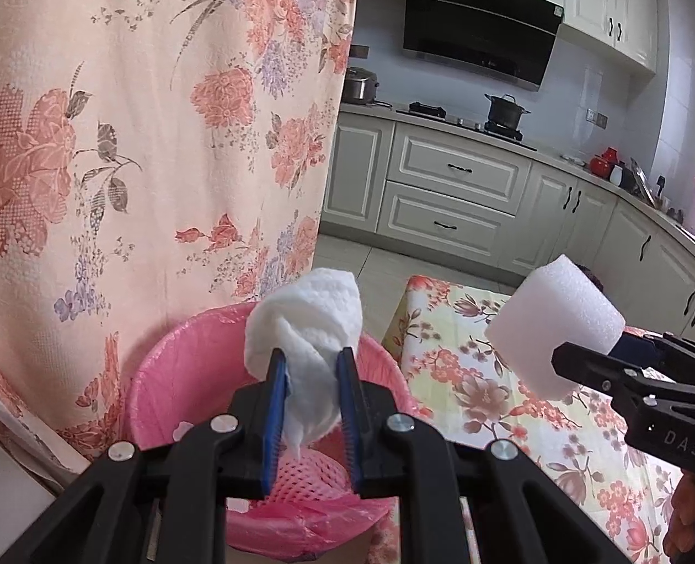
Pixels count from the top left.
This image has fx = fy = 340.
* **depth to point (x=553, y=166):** 1.46 m
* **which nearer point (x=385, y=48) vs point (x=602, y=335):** point (x=602, y=335)
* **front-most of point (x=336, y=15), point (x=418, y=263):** point (x=336, y=15)
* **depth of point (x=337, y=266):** 1.78 m
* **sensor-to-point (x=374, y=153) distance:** 1.70 m
